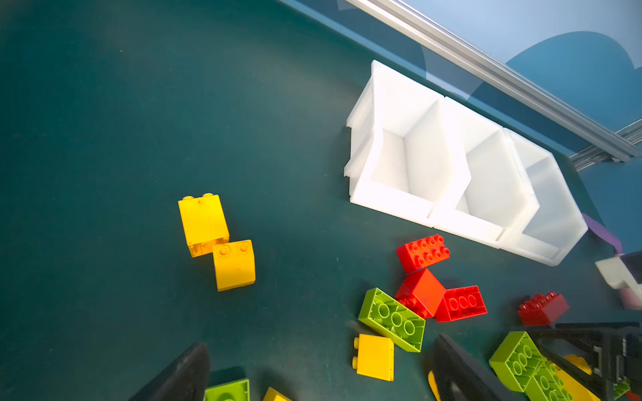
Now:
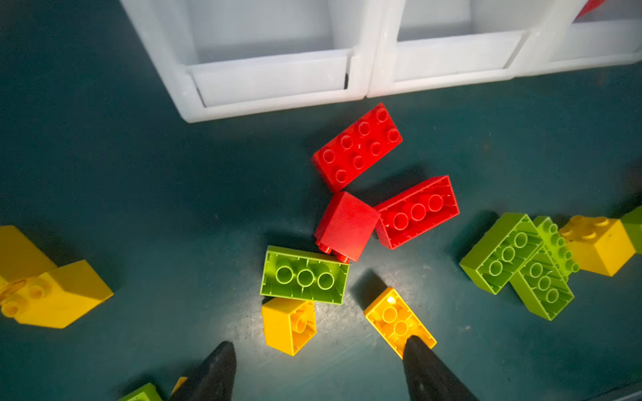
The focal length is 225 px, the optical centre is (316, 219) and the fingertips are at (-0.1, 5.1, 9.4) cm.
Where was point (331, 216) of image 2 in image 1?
[417, 281]
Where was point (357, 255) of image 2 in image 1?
[433, 313]
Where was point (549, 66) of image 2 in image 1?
[515, 248]
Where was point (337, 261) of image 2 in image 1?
[417, 315]
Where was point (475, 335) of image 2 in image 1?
out of view
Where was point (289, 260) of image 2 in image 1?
[385, 302]
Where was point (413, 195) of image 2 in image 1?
[460, 289]
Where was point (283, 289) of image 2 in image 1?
[380, 322]
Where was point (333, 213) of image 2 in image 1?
[418, 280]
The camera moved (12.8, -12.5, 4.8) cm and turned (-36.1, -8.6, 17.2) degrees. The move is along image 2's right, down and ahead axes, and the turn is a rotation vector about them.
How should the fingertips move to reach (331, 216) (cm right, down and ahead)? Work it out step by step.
Match in image 1: (417, 281)
Lens distortion: small
Corrected for the turn = (417, 281) rotated by (36.1, 8.6, -17.2) degrees = (464, 89)
Disparity in x = 464 - 331 = 133 px
Pixels from centre = 464 - 316 = 148 px
Depth = (focal length × move right - pixels from centre × move ahead) / disparity = (225 × 12.8 - 148 × 4.8) / 133 = (2880 - 710.4) / 133 = 2169.6 / 133 = 16.3 cm
Right of the camera = (x - centre x) × depth / focal length = (331 - 316) × 16.3 / 225 = 1.1 cm
Down from the camera = (y - centre y) × depth / focal length = (216 - 219) × 16.3 / 225 = -0.2 cm
Offset = (right, down, depth) - fingertips = (1.1, -0.2, 16.3) - (-0.1, 5.1, 9.4) = (1.2, -5.3, 6.9) cm
If I closed now, would that point be between the fingertips? no
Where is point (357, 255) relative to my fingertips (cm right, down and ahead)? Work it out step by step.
Match in image 1: (433, 313)
Lens distortion: small
Corrected for the turn = (433, 313) rotated by (36.1, 8.6, -17.2) degrees = (482, 121)
Disparity in y = 121 - 255 = -134 px
Pixels from centre = 121 - 219 = -98 px
Depth = (focal length × move down - pixels from centre × move ahead) / disparity = (225 × (-12.5) - (-98) × 4.8) / (-134) = (-2812.5 - (-470.4)) / (-134) = -2342.1 / (-134) = 17.5 cm
Right of the camera ≈ 3.2 cm
Down from the camera ≈ 2.6 cm
Offset = (right, down, depth) - fingertips = (3.2, 2.6, 17.5) - (-0.1, 5.1, 9.4) = (3.3, -2.5, 8.1) cm
If I closed now, would that point be between the fingertips? no
